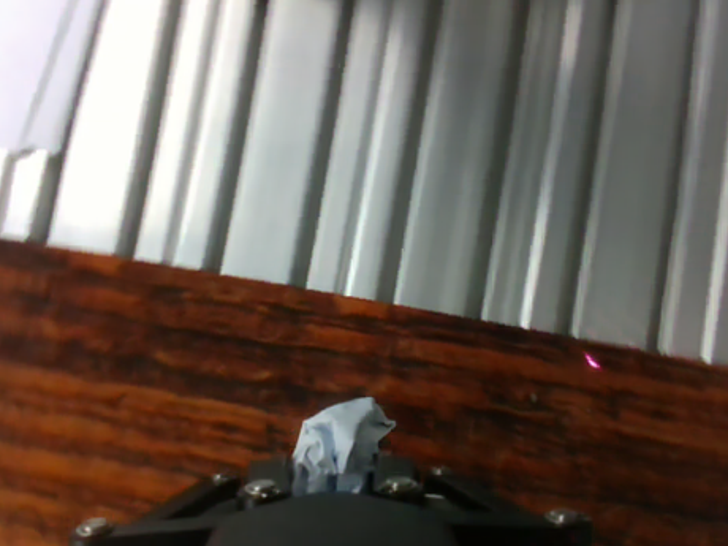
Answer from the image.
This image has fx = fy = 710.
does the spot at (x=610, y=526) exceed 0.7m in distance from the camera
Answer yes or no. No.
Can you tell how far the spot at (x=581, y=228) is from the camera, in m? The depth is 0.325m.
Range to the spot at (x=341, y=94), in m? Depth: 0.331m.
How far is the spot at (x=627, y=231) from the spot at (x=341, y=94), in m? approx 0.144m
What's the z-distance of the spot at (x=676, y=442) from the camera, in m? Estimated at 0.315m.
